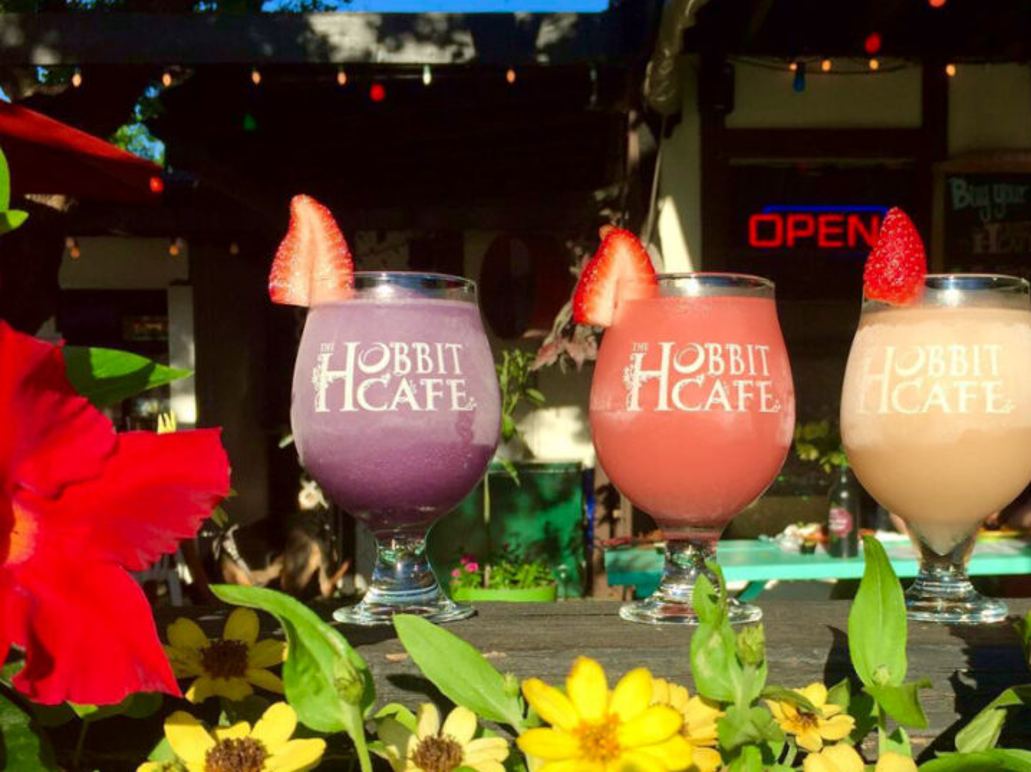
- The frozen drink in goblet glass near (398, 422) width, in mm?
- It measures about 96 mm.
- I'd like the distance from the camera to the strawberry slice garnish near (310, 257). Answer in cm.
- 73.7 cm.
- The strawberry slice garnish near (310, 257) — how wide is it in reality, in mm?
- That'd be about 39 mm.
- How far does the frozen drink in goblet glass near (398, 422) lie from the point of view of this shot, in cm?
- Its depth is about 68.7 cm.
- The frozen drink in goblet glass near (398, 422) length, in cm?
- It's 15.9 cm long.
